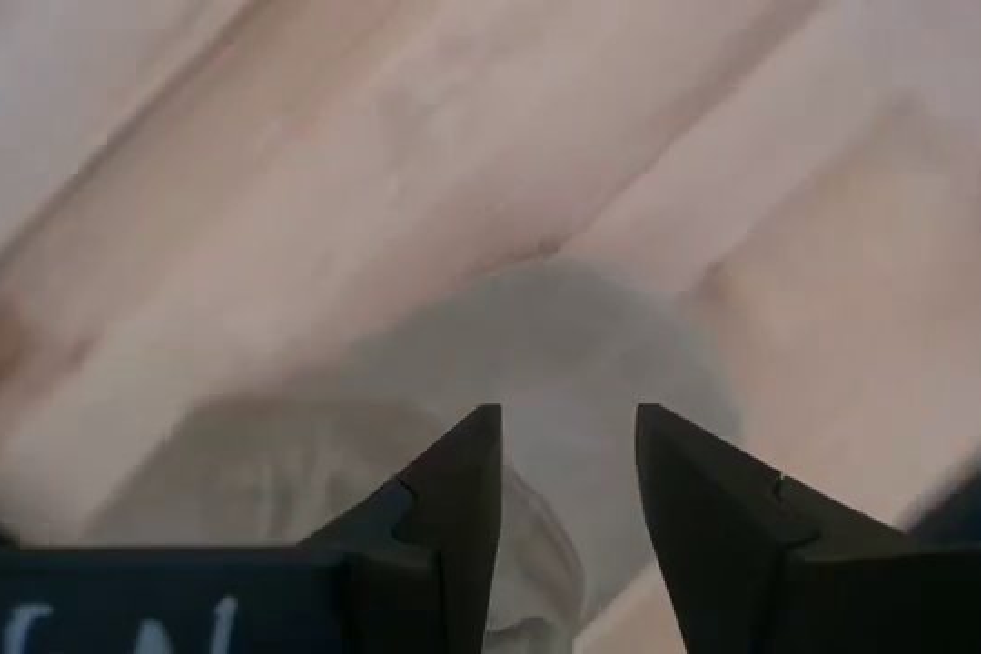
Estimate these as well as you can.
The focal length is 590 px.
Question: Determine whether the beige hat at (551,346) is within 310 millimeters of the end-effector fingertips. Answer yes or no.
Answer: Yes

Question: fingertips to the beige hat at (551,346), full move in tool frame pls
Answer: Right 3 millimeters / down 32 millimeters / forward 128 millimeters

